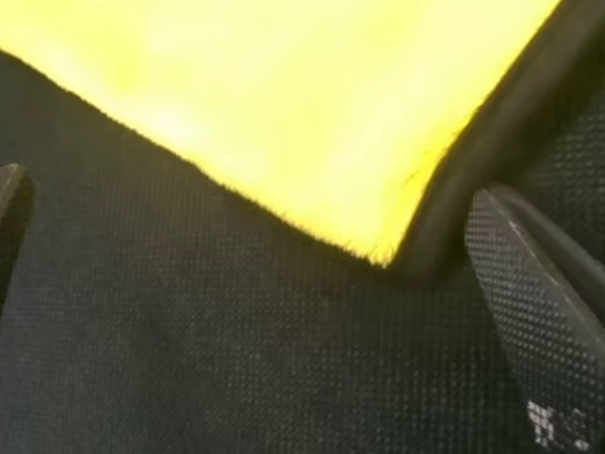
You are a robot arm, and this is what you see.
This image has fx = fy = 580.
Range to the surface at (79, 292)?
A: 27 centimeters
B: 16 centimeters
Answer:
B
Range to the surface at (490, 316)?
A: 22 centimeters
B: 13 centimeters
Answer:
B
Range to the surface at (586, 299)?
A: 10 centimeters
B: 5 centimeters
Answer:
A
